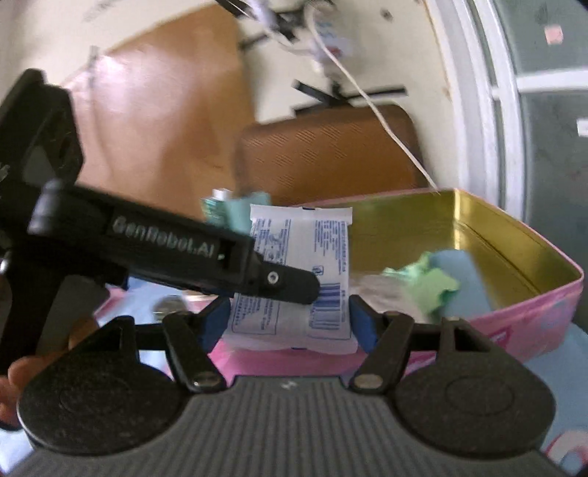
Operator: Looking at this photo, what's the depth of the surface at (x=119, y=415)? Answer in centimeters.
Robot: 3.8 centimeters.
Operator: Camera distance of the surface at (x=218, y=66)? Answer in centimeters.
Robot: 43.0 centimeters.
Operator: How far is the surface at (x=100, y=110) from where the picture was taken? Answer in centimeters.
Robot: 49.0 centimeters.
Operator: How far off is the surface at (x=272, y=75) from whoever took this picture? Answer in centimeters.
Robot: 44.6 centimeters.
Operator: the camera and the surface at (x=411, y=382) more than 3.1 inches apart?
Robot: No.
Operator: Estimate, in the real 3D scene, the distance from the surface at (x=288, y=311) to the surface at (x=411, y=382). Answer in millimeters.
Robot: 73 millimeters.
